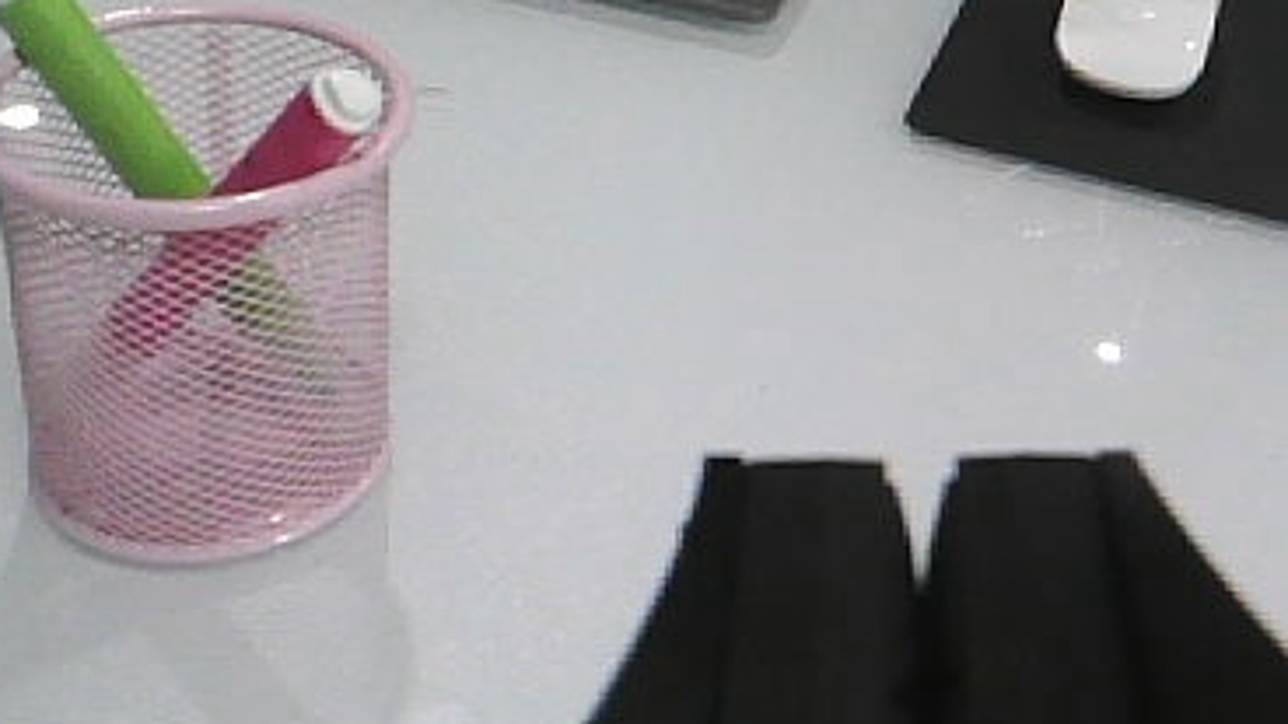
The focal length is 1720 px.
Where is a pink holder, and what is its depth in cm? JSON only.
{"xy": [197, 337], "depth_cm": 35.9}
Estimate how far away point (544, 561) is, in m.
0.407
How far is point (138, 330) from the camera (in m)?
0.356
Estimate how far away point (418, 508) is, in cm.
41.5
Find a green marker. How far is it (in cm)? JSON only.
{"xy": [36, 5], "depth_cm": 37.1}
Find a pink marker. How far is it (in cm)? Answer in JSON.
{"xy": [323, 124], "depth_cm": 34.9}
